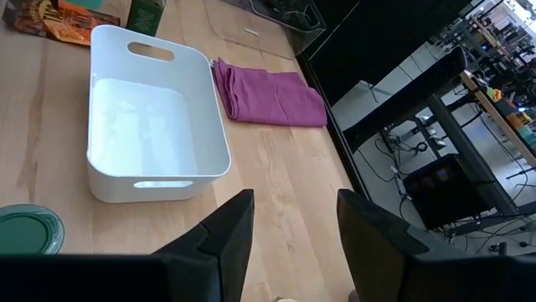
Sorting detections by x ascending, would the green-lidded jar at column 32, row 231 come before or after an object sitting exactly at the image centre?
Before.

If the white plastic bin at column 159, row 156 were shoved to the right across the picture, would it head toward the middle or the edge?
The middle.

